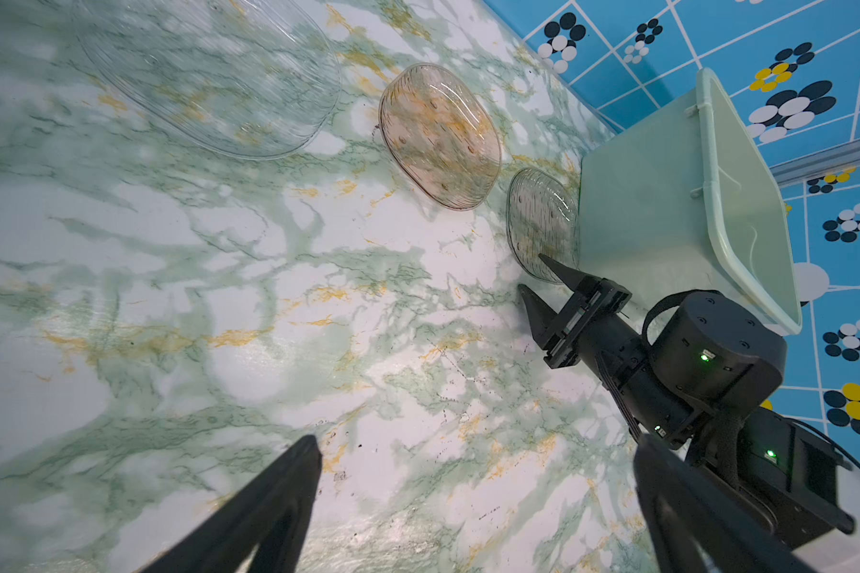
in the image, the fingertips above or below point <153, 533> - above
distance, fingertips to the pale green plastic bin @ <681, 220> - 37.8 centimetres
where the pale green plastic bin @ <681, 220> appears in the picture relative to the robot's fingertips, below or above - above
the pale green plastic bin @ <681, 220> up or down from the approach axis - down
